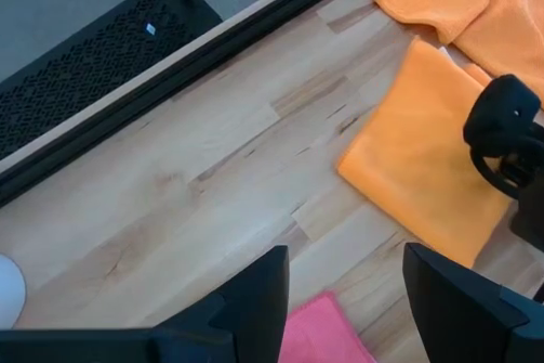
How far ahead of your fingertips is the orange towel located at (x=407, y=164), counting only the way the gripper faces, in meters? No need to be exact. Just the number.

0.27

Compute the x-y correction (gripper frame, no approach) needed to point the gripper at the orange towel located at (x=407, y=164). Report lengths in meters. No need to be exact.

right: 0.09 / down: 0.04

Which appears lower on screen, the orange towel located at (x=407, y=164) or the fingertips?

the fingertips

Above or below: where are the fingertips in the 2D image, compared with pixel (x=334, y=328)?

above

